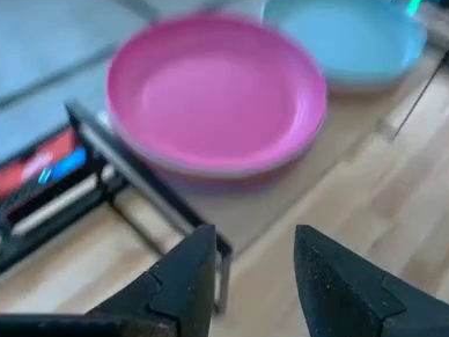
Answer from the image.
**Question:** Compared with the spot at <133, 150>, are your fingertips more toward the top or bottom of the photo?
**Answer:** bottom

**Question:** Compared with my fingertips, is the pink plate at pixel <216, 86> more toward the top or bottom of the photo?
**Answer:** top

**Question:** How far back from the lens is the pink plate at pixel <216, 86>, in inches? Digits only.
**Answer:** 14.1

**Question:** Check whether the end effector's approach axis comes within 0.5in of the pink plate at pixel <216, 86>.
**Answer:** no

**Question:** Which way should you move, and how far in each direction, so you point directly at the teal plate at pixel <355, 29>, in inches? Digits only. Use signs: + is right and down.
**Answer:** [5.7, -2.7]

